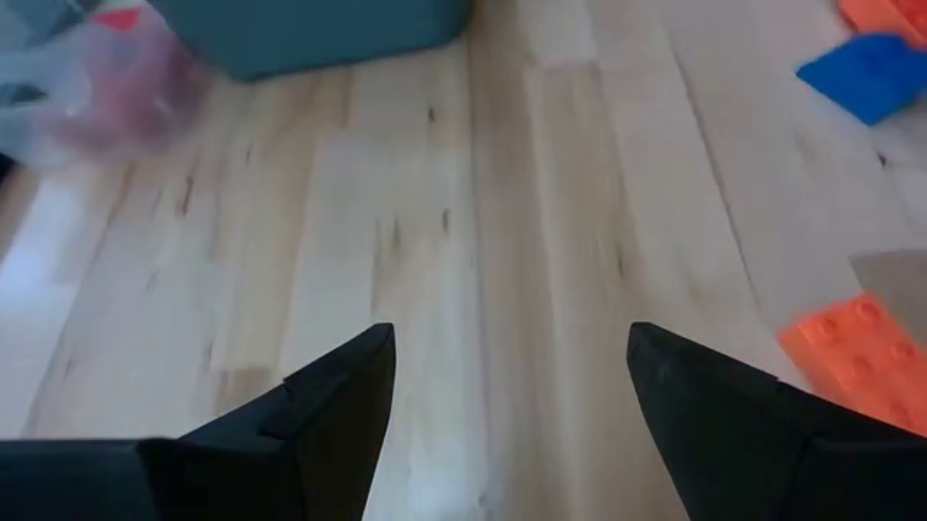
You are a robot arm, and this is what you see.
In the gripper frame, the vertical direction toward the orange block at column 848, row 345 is down.
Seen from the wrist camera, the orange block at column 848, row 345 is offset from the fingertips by 13 centimetres to the right.
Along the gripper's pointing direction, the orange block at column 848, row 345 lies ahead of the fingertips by 6 centimetres.
